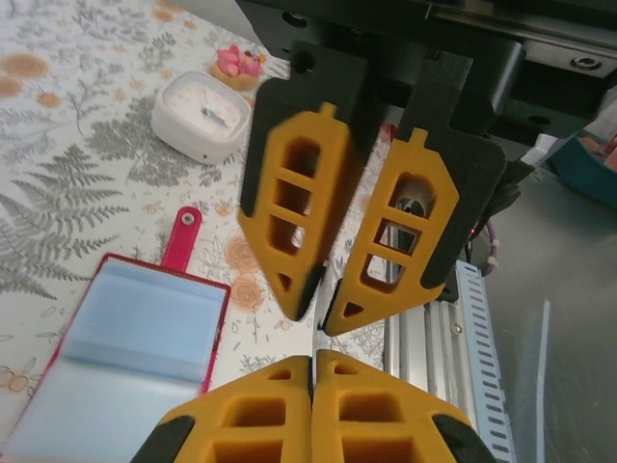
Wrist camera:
[INFO] Euclidean the surface at (592, 285)–the surface at (152, 258): 58.4 centimetres.
[INFO] the surface at (592, 285) distance from lens: 53.7 centimetres.
[INFO] depth to the surface at (506, 95): 8.4 centimetres.
